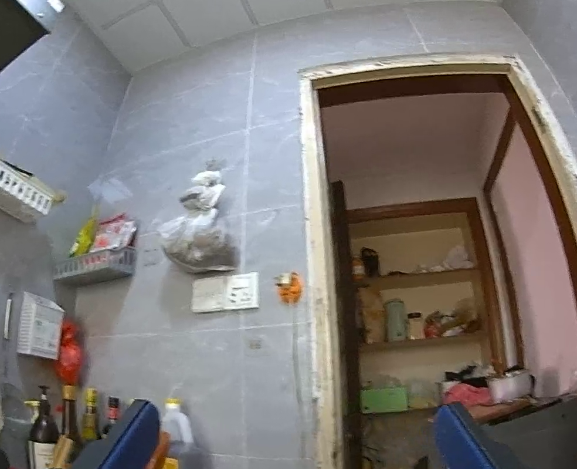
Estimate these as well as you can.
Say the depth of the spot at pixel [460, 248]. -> 2.039 meters.
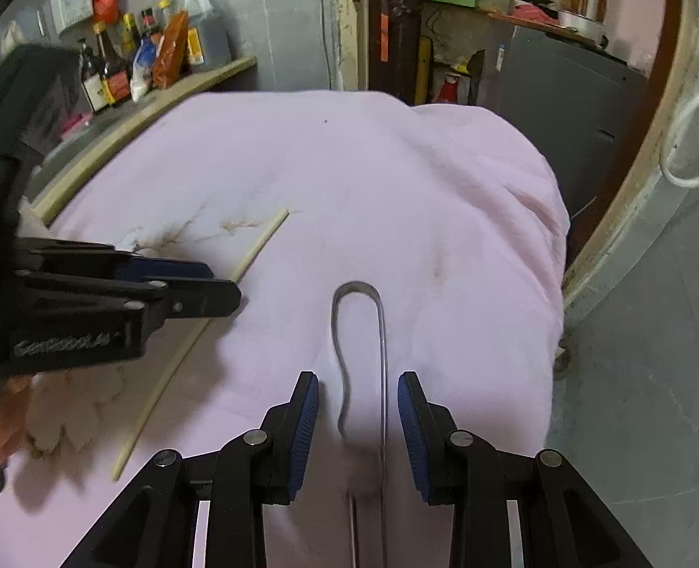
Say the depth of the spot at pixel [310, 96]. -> 0.298 meters.
